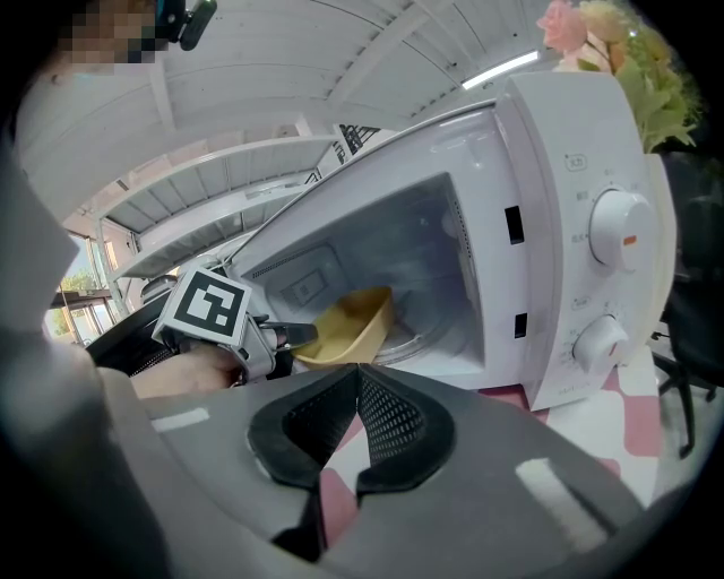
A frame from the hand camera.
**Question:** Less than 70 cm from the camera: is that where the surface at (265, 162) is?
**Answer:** no

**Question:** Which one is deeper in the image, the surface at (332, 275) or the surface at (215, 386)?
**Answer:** surface at (332, 275)

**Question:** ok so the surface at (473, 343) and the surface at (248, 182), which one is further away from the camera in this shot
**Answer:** surface at (248, 182)

